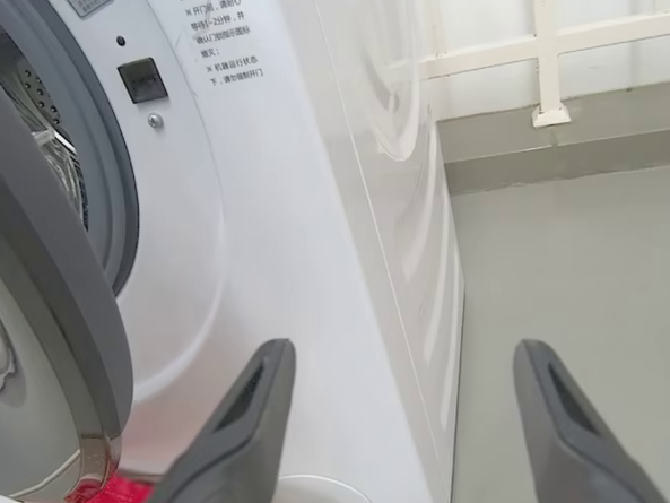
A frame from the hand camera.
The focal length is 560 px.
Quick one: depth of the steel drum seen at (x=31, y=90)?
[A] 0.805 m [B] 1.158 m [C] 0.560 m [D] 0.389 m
D
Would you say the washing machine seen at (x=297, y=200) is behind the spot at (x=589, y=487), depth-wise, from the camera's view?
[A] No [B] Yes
B
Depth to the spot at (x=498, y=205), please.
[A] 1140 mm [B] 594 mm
A
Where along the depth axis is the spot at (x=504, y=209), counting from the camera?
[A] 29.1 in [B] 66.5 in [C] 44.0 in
C
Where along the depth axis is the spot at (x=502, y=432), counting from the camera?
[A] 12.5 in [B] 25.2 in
B
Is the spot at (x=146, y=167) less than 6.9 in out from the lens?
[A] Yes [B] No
B
